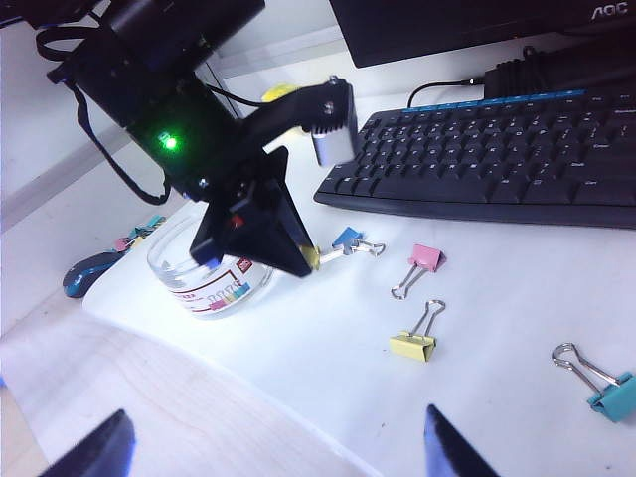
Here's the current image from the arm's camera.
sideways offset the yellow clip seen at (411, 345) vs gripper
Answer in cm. 6.1 centimeters to the right
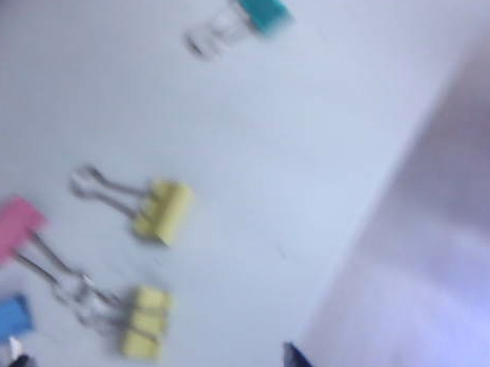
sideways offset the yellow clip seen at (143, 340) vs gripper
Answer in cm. 1.5 centimeters to the left
